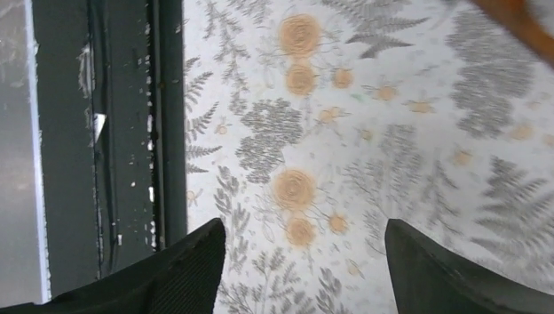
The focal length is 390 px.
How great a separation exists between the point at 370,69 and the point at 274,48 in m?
0.09

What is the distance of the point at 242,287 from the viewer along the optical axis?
0.39m

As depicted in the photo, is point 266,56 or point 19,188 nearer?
point 266,56

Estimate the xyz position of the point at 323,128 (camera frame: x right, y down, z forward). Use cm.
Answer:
(4.5, -2.7, 37.0)

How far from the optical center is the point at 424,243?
0.11 metres

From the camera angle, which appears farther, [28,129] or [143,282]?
[28,129]

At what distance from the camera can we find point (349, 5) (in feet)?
1.19

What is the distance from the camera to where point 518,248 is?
0.34m

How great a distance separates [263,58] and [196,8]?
0.08 meters

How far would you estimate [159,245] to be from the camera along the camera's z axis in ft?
1.32

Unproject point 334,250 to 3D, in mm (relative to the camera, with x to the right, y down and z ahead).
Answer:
(57, 92, 371)

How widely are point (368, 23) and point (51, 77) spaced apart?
0.32 m

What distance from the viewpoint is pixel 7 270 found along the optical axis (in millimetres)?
429

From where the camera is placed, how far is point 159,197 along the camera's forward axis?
40.2cm

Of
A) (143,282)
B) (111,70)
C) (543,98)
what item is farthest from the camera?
(111,70)

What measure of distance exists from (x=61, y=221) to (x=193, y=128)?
0.17 m

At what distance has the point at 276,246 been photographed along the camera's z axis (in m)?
0.38

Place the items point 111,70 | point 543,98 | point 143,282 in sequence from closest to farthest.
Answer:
point 143,282
point 543,98
point 111,70

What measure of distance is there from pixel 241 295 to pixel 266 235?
0.226ft

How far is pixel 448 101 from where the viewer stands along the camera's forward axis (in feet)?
1.14

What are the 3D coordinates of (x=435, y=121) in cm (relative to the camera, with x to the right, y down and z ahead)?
(14.9, -3.3, 35.1)

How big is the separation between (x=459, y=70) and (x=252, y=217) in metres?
0.24

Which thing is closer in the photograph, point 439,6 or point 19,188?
point 439,6
